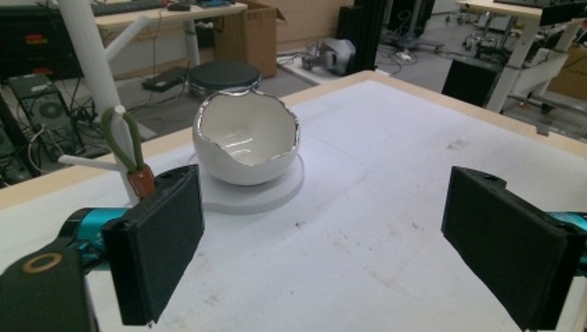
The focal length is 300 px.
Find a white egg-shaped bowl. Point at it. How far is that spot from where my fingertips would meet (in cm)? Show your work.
Where the fingertips would meet: at (319, 186), depth ≈ 11.4 cm
White egg-shaped bowl: at (245, 122), depth ≈ 42.1 cm
Ahead = object depth - fingertip depth = 42.1 - 11.4 = 30.7 cm
Right of the fingertips ≈ -7.7 cm
Down from the fingertips ≈ -6.9 cm
Straight-line distance = √(ahead² + right² + down²) = √(30.7² + (-7.7)² + (-6.9)²) = 32.4 cm
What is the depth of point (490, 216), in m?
0.077
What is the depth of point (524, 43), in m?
1.696
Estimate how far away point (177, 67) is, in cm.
229.4
